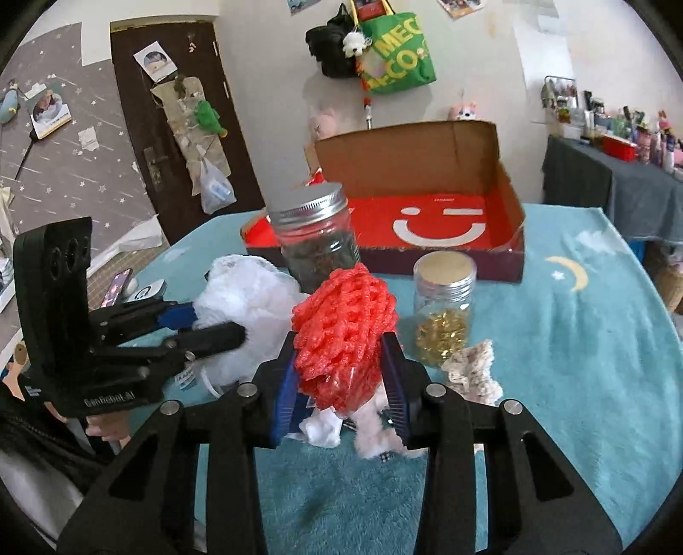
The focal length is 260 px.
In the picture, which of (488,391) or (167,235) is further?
(167,235)

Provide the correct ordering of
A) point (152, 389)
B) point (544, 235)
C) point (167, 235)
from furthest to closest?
1. point (167, 235)
2. point (544, 235)
3. point (152, 389)

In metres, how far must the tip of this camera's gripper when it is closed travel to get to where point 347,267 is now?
0.07

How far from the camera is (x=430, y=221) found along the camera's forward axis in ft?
1.22

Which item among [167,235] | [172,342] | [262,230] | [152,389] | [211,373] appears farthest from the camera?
[167,235]

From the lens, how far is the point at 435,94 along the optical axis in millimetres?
986

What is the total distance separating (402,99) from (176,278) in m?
1.24

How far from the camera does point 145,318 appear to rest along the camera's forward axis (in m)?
0.16

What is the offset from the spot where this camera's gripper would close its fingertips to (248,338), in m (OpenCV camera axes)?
(-0.055, 0.002, 0.017)

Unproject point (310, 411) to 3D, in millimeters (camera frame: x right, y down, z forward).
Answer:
(-17, 84, 144)

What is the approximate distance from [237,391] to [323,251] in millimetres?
119

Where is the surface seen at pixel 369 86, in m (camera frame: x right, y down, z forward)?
(0.136, -0.827, 0.958)

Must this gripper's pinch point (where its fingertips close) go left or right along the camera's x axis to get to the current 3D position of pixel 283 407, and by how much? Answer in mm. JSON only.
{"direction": "left", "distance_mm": 18}

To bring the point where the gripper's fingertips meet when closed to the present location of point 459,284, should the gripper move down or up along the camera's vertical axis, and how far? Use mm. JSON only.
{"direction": "up", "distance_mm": 30}

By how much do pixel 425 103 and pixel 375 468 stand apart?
1362 millimetres

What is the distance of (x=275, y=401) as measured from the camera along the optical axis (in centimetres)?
7.0

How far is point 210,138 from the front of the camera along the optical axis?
1.32m

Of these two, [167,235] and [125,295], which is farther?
[167,235]

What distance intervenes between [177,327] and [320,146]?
0.45 metres

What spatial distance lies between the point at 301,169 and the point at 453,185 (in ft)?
4.37

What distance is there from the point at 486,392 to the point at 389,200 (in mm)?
405

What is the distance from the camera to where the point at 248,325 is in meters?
0.15

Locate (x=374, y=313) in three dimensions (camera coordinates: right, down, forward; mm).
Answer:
(15, 18, 113)

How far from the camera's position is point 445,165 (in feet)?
1.36

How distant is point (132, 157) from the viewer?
36.57 inches

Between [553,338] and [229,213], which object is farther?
[229,213]

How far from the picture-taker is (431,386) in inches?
2.92
